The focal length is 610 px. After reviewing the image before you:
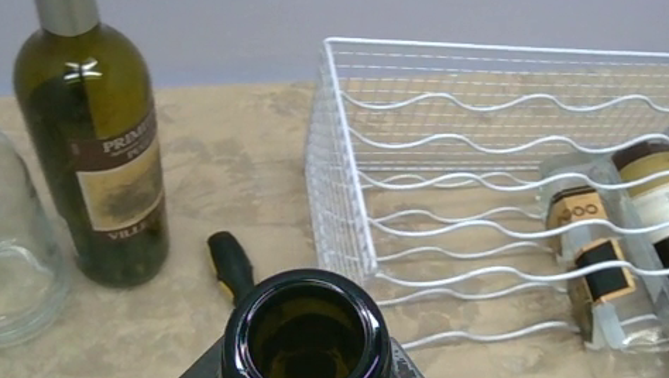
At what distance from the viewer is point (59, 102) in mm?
330

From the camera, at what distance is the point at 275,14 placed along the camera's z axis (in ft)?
1.972

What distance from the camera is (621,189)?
20.13 inches

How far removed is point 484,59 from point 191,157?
0.273m

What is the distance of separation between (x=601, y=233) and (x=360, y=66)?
0.772 ft

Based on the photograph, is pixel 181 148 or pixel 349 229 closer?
pixel 349 229

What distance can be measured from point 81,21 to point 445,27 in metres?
0.437

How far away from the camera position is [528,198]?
0.598 meters

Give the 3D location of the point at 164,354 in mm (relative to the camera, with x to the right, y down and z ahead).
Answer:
(-127, 124, 446)

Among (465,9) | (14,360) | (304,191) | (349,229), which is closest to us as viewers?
(349,229)

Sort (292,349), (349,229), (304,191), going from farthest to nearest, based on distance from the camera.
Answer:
(304,191) → (349,229) → (292,349)

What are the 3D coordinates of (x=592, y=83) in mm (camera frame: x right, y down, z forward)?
(227, -92, 541)

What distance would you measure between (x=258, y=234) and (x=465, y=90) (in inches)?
8.34

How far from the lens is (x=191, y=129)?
59.0 cm

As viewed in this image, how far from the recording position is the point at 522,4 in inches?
26.30

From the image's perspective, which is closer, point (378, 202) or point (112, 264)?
point (112, 264)

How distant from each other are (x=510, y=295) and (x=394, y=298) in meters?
0.106

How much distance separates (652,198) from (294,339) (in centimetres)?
50.4

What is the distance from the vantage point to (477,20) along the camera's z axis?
0.669 metres

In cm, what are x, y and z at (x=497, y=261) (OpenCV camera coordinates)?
(14.7, 6.6, 54.5)

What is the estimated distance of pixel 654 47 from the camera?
2.535 ft

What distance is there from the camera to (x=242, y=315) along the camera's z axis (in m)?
0.106

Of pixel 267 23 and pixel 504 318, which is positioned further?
pixel 267 23
